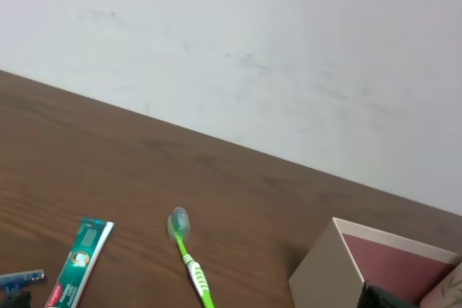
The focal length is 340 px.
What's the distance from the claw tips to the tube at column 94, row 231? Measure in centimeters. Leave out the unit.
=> 24.7
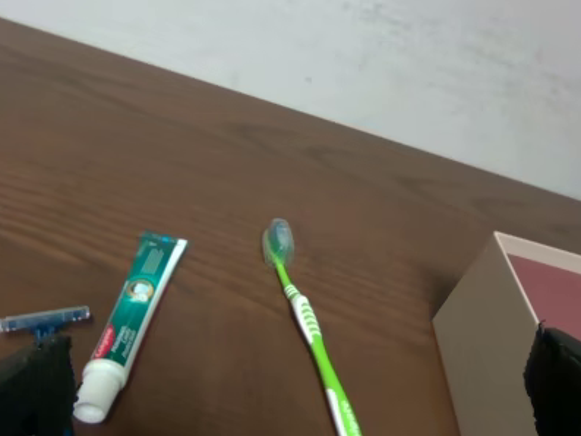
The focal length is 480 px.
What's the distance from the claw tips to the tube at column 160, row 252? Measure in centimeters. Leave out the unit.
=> 24.6
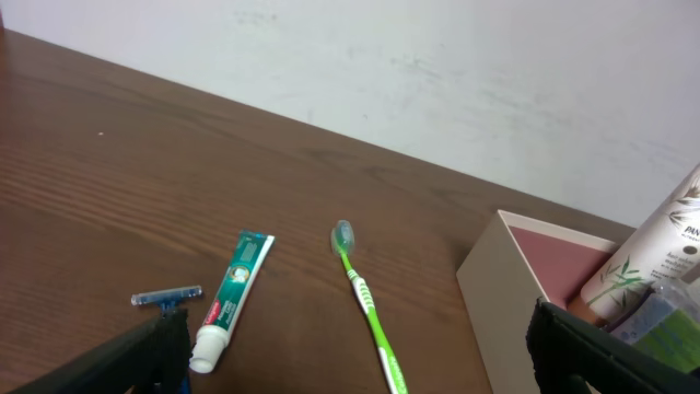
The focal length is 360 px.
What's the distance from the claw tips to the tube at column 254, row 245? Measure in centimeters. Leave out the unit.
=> 25.2
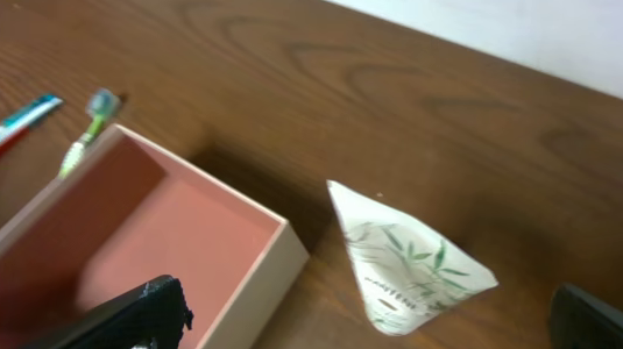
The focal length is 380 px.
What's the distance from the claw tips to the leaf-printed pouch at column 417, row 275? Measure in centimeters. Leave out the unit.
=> 8.2
